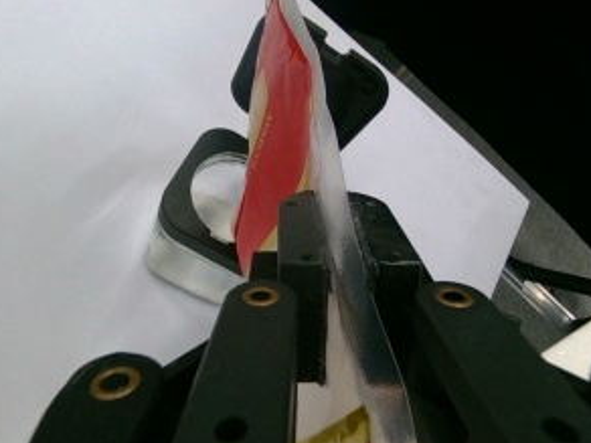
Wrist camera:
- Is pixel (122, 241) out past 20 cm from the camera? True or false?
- True
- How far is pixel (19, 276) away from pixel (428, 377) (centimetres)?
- 25.6 cm
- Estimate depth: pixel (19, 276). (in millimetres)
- 252 mm
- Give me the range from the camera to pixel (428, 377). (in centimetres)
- 7.4 cm
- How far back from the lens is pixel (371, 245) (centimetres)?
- 9.0 cm
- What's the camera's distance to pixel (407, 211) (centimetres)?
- 40.3 cm
